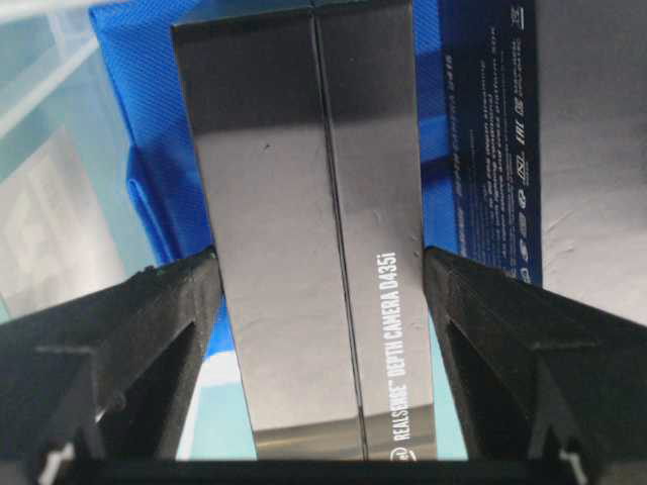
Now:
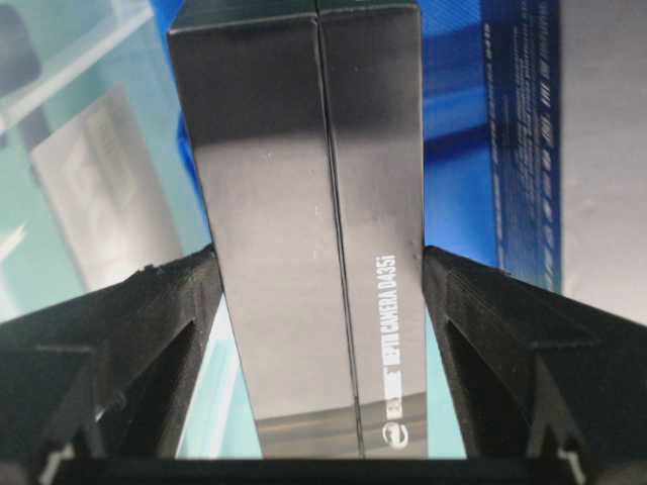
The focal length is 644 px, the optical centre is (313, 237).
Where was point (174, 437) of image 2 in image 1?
on the gripper
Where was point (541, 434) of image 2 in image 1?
on the gripper
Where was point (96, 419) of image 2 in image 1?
on the gripper
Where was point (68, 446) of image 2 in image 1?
on the gripper
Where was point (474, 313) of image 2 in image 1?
on the gripper
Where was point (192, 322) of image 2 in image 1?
on the gripper
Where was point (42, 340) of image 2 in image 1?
on the gripper
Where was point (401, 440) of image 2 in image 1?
out of view
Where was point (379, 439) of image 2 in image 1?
out of view
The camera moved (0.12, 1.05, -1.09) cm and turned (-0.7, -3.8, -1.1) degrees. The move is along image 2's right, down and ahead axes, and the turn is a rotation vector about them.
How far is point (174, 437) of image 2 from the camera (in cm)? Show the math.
In image 1: it moves with the camera, so can't triangulate
Depth ≈ 13.2 cm
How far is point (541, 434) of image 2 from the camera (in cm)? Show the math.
In image 1: it moves with the camera, so can't triangulate
Depth ≈ 9.6 cm
